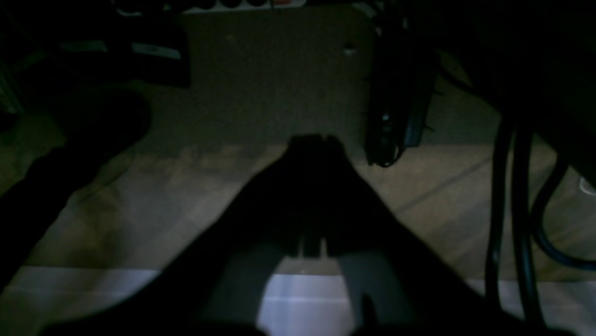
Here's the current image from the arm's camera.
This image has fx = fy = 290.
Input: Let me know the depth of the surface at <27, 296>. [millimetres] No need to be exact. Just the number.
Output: 1043
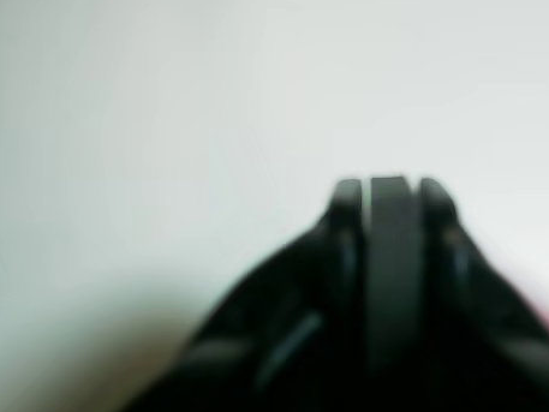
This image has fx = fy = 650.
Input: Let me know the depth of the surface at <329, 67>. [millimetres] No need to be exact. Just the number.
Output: 207
